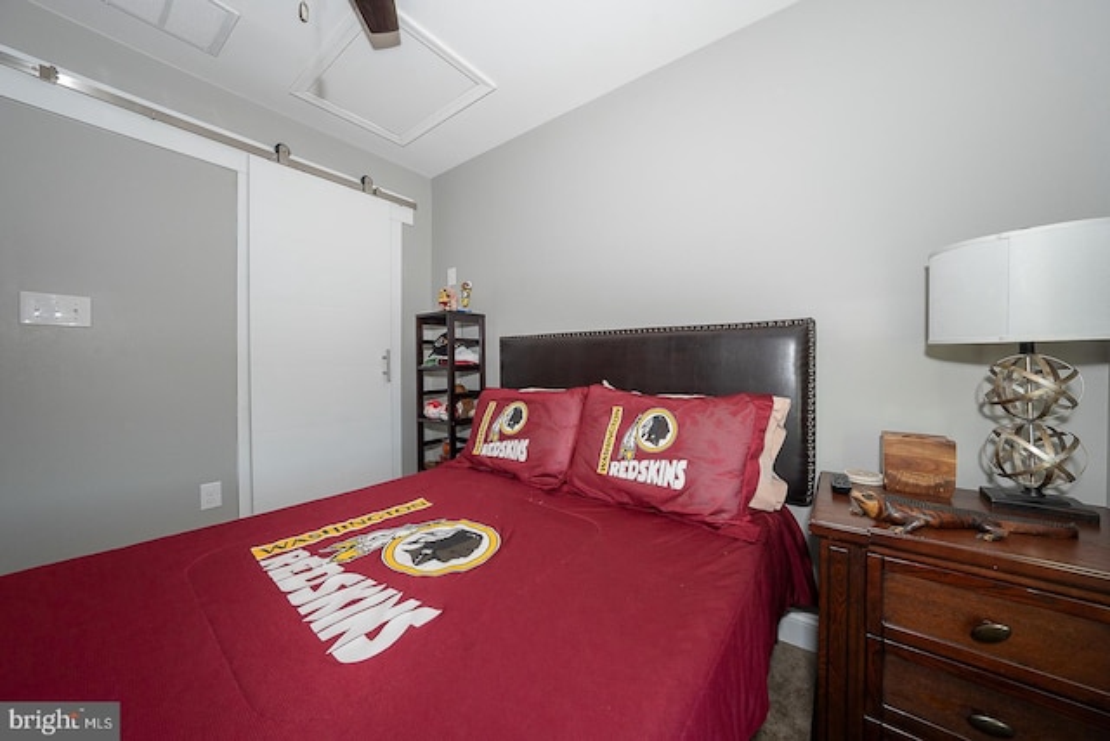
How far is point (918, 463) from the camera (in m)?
1.180
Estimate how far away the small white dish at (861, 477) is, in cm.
128.8
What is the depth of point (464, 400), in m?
2.713
